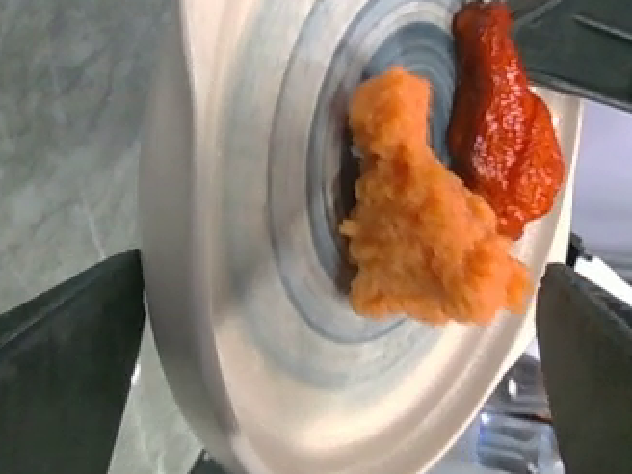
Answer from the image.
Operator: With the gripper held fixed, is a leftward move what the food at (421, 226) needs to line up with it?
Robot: yes
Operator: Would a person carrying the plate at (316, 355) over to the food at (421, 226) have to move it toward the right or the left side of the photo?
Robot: right
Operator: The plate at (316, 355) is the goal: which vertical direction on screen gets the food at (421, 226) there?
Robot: down
